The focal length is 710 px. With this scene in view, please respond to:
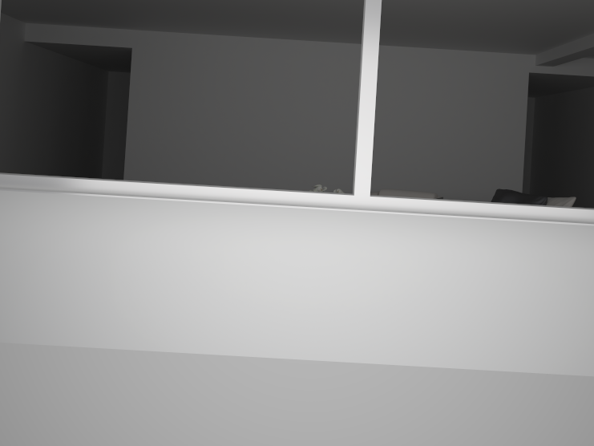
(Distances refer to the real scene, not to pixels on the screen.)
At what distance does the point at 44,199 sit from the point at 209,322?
3.67 ft

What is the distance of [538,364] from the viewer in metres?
3.96

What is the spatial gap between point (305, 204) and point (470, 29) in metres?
4.71

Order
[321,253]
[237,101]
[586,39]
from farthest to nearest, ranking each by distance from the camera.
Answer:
[237,101] → [586,39] → [321,253]

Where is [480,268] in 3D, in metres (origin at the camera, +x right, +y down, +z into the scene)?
(1.00, 0.25, 3.90)

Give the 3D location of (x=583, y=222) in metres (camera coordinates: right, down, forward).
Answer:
(1.41, 0.00, 3.48)

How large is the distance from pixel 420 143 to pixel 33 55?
17.4 ft

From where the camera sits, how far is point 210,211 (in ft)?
12.7

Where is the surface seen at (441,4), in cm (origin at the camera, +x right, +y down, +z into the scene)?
(131, -197, 618)

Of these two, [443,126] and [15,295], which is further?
[443,126]

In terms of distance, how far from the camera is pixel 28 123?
9.48m

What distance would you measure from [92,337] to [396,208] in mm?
1792

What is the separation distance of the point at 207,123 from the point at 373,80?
591 centimetres

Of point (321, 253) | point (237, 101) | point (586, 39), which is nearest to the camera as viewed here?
point (321, 253)

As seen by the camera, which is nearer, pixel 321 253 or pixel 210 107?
pixel 321 253

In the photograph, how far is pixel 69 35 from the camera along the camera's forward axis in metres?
9.02

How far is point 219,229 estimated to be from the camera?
389cm

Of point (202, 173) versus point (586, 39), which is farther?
point (202, 173)

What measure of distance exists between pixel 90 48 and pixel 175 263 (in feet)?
21.1

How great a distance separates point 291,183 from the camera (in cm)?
923

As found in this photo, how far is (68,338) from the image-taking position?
13.0 ft

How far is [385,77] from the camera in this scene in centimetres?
906

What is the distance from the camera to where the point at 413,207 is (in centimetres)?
355
